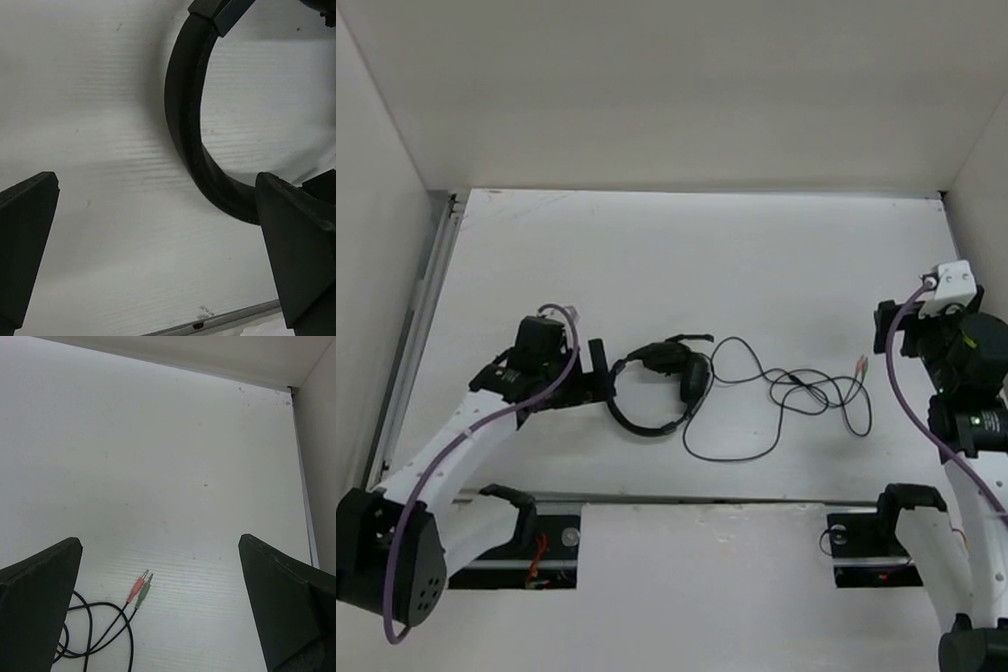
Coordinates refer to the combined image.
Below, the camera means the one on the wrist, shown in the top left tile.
Q: Find the distance between the metal strip at pixel column 180, row 331 and the camera. Answer in mm. Return JSON.
A: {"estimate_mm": 271}
Q: Checking alignment with the metal strip at pixel column 180, row 331: does the arm go left or right? Return JSON.
A: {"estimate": "right"}
